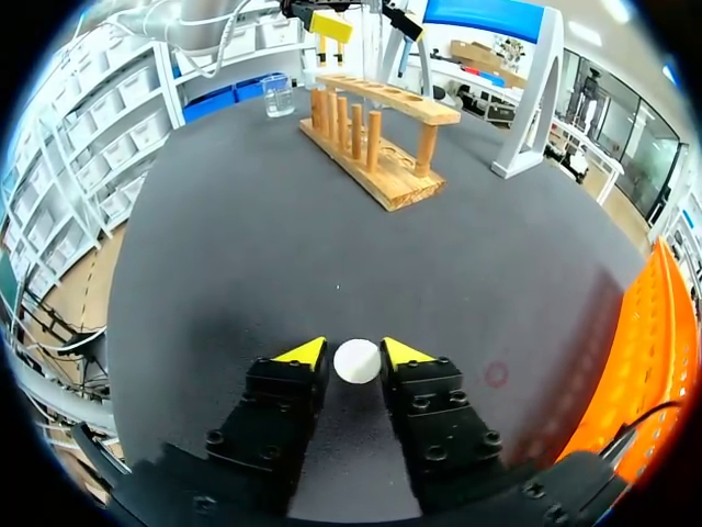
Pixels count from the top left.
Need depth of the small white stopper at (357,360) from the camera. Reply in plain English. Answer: Approximately 10.6 centimeters.
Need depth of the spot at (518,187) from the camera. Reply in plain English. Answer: Approximately 23.1 centimeters.
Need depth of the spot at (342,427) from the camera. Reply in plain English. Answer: Approximately 9.7 centimeters.
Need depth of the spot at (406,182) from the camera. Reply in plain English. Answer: Approximately 20.0 centimeters.
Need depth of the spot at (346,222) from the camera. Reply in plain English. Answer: Approximately 18.8 centimeters.
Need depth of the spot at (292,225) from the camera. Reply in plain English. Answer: Approximately 18.7 centimeters.
